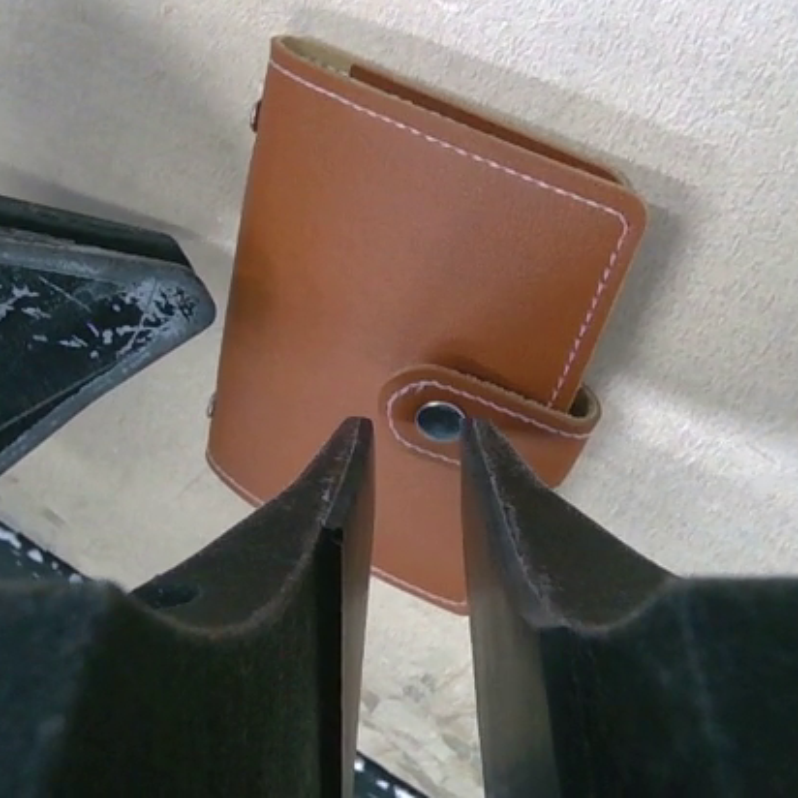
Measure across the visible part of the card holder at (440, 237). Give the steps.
Physical size ~ 8.2 cm
Edge pixels: (234, 261), (599, 417)
Apparent size = sqrt((599 - 234)**2 + (417 - 261)**2) = 397 px
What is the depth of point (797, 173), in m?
0.138
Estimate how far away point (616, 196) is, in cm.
14.1
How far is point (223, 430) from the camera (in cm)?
19.9
